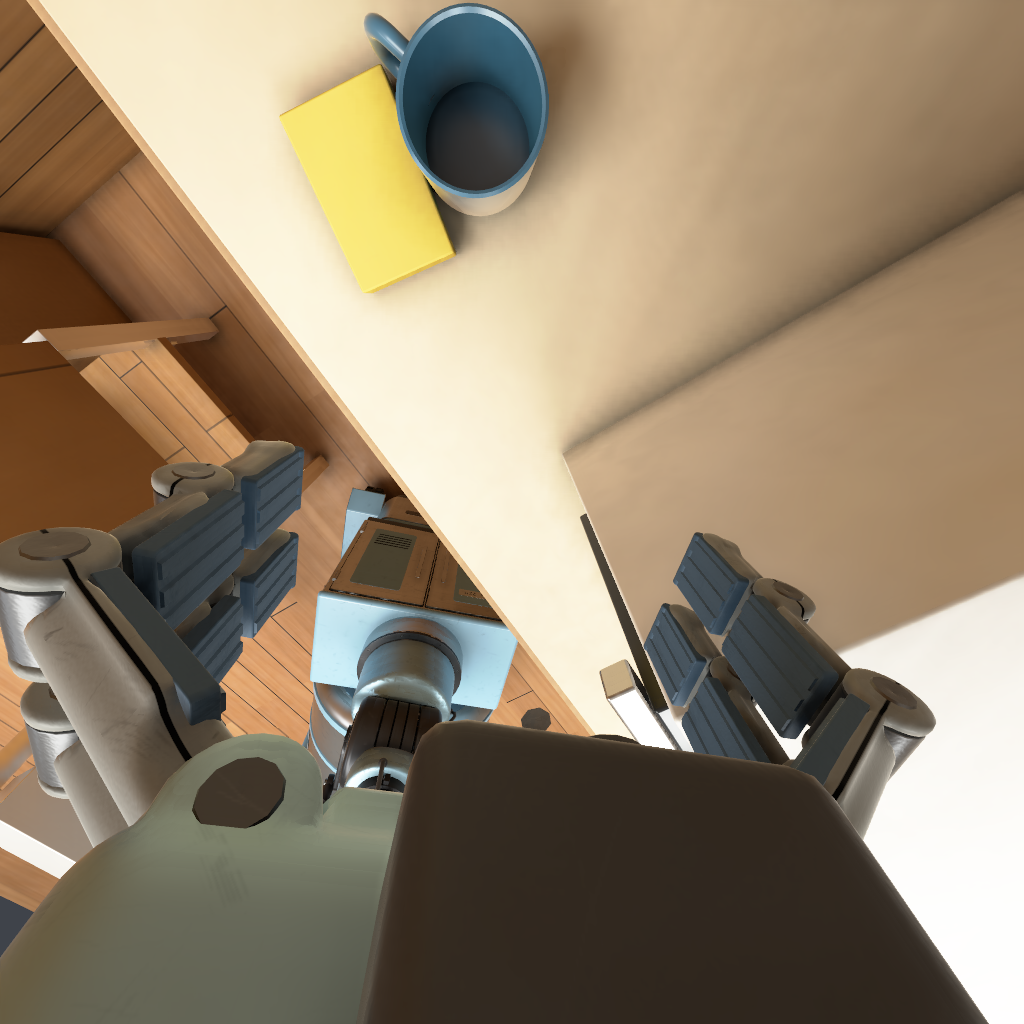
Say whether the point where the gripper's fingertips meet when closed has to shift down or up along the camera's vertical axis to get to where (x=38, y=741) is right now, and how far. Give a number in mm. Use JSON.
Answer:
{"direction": "down", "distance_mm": 23}

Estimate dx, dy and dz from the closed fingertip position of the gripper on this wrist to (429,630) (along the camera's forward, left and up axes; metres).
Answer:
(0.720, 0.149, -0.208)

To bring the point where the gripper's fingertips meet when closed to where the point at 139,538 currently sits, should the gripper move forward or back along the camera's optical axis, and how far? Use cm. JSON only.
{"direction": "back", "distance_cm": 6.7}

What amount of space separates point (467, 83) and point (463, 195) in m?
0.12

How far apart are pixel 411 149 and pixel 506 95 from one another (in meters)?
0.12

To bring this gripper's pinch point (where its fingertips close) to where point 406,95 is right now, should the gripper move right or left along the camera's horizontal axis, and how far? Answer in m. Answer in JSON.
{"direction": "left", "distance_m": 0.057}

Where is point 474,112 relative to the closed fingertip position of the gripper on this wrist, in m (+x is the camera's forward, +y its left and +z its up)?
(0.191, 0.022, 0.308)

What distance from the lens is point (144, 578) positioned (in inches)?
3.03

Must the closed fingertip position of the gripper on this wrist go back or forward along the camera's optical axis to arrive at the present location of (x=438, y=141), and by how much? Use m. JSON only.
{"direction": "forward", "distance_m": 0.197}

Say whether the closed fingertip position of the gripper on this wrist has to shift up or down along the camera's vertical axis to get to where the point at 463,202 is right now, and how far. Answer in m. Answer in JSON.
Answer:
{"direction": "up", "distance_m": 0.224}

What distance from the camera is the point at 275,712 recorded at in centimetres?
180.7

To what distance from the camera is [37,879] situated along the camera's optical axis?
2.21 m

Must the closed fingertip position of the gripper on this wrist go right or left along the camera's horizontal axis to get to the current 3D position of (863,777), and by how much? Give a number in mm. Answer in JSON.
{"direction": "right", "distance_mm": 62}

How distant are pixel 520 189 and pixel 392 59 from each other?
0.11 m

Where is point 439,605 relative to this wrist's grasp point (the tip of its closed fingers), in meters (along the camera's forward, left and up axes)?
(0.776, 0.139, -0.173)

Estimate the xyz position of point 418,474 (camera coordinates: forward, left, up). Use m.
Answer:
(0.463, 0.094, 0.038)

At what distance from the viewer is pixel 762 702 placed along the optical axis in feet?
0.34

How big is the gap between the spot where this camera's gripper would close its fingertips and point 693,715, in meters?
0.07

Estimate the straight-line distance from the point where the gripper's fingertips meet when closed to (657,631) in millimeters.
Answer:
62

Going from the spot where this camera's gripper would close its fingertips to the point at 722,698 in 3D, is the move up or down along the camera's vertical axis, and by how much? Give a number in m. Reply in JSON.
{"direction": "down", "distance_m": 0.034}
